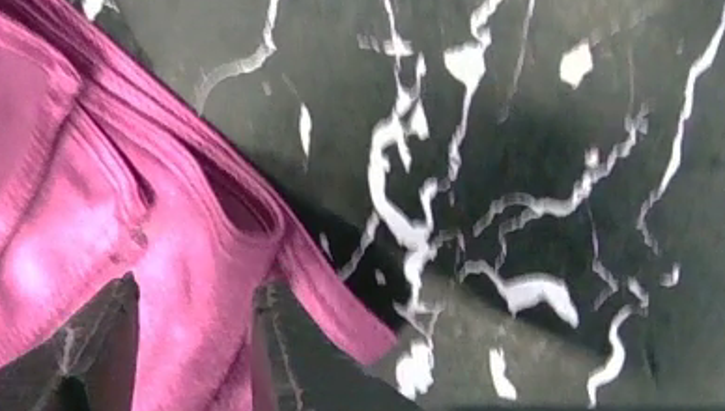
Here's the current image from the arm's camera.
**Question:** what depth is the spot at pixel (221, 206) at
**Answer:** 0.185 meters

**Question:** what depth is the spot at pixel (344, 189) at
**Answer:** 0.187 meters

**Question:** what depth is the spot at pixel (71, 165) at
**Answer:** 0.208 meters

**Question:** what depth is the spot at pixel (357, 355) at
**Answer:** 0.189 meters

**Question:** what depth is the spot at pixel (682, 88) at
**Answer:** 0.158 meters

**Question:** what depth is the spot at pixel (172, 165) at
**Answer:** 0.194 meters

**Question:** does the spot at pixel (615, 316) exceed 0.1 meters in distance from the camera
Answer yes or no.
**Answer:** yes

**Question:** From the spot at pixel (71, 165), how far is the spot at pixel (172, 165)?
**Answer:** 0.034 meters

